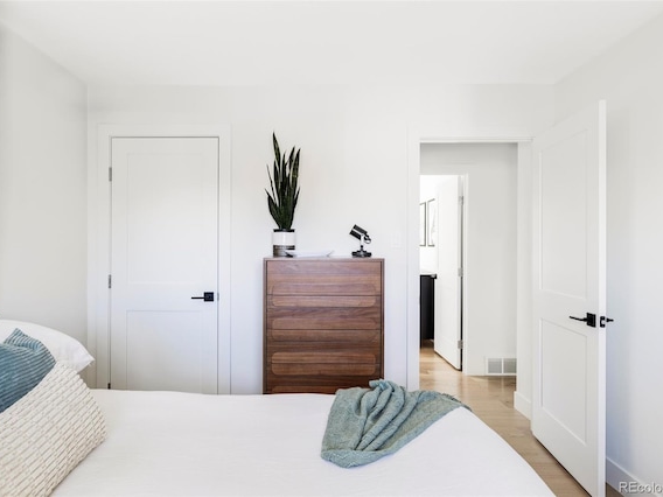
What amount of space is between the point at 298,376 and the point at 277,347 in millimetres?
214

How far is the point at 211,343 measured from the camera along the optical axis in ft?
8.77

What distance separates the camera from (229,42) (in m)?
2.10

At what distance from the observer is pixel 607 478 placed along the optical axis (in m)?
2.17

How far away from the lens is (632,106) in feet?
6.72

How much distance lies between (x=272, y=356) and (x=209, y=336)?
65cm

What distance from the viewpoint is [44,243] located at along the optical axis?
221cm

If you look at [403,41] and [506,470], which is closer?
[506,470]

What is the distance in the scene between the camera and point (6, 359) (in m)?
1.08

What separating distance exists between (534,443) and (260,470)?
220cm

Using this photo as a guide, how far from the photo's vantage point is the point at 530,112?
270 cm

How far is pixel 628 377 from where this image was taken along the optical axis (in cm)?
206

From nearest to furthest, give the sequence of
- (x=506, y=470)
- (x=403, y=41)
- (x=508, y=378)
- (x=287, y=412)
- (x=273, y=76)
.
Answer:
(x=506, y=470), (x=287, y=412), (x=403, y=41), (x=273, y=76), (x=508, y=378)

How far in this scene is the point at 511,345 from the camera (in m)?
3.78

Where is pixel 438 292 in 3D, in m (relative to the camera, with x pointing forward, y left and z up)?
(4.45, -1.23, -0.50)

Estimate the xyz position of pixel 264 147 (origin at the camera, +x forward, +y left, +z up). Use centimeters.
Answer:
(267, 47, 71)

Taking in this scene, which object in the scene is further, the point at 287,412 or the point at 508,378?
the point at 508,378

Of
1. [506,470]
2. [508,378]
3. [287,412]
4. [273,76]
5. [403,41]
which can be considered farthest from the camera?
[508,378]

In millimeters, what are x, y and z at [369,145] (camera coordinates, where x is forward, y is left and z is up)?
(2680, -262, 721)

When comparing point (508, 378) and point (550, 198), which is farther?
point (508, 378)

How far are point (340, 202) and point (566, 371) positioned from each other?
172 centimetres

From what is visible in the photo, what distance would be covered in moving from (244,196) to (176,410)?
5.17 ft

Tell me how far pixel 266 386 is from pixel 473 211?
2.58 m
